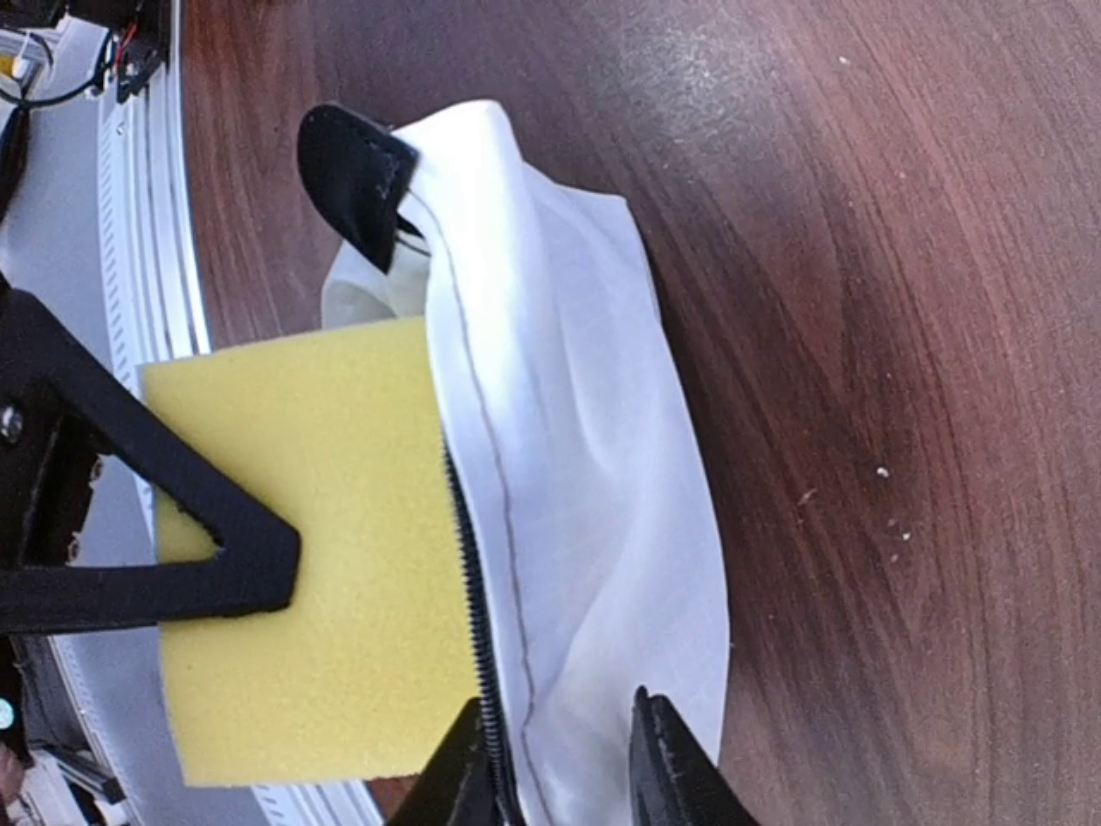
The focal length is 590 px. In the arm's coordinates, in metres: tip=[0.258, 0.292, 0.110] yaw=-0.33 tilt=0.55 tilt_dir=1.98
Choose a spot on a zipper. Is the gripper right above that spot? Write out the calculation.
Zipper: at (494, 732)
Going straight down, the gripper lands at: (568, 721)
Gap right in the picture ~ -0.001 m
Gap up in the picture ~ 0.011 m
Picture right, in the arm's axes = (cos(yaw), sin(yaw)) = (cos(-0.33), sin(-0.33)) = (0.946, -0.324)
Picture up, in the arm's axes = (-sin(yaw), cos(yaw)) = (0.324, 0.946)
Move = gap right * picture right + gap up * picture up = -0.001 * (0.946, -0.324) + 0.011 * (0.324, 0.946) = (0.003, 0.011) m
New position = tip + move = (0.258, 0.292) + (0.003, 0.011) = (0.261, 0.303) m
Distance to move = sqrt(0.003**2 + 0.011**2) = 0.011 m
Lined up (within 0.02 m)? 0.011 < 0.02, so yes
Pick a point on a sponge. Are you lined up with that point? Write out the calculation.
Sponge: at (338, 687)
Going straight down, the gripper lands at: (568, 721)
Gap right in the picture ~ -0.042 m
Gap up in the picture ~ 0.002 m
Picture right, in the arm's axes = (cos(yaw), sin(yaw)) = (cos(-0.33), sin(-0.33)) = (0.946, -0.324)
Picture up, in the arm's axes = (-sin(yaw), cos(yaw)) = (0.324, 0.946)
Move = gap right * picture right + gap up * picture up = -0.042 * (0.946, -0.324) + 0.002 * (0.324, 0.946) = (-0.039, 0.016) m
New position = tip + move = (0.258, 0.292) + (-0.039, 0.016) = (0.219, 0.308) m
Distance to move = sqrt((-0.039)**2 + 0.016**2) = 0.042 m
Lined up (within 0.02 m)? 0.042 >= 0.02, so no
